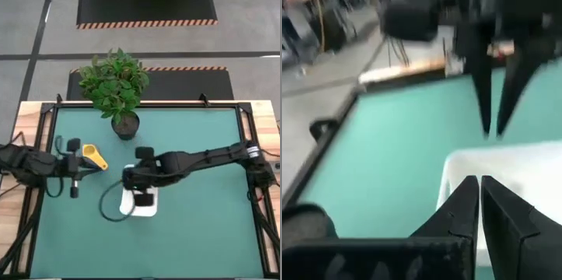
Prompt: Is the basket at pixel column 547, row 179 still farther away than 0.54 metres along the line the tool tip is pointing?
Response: no

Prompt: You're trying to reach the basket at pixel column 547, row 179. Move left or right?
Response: right

